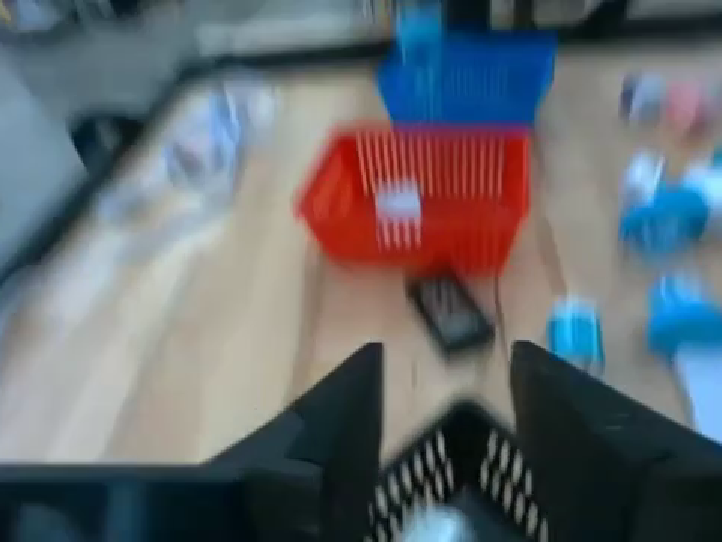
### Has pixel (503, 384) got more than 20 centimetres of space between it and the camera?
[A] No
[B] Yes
[B]

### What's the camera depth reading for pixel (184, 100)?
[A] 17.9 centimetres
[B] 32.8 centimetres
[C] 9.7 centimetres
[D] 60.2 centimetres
[D]

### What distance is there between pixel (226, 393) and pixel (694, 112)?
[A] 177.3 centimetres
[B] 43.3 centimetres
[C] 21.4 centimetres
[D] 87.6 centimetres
[B]

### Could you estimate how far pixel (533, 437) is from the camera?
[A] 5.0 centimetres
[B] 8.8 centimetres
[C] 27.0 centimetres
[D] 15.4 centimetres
[B]

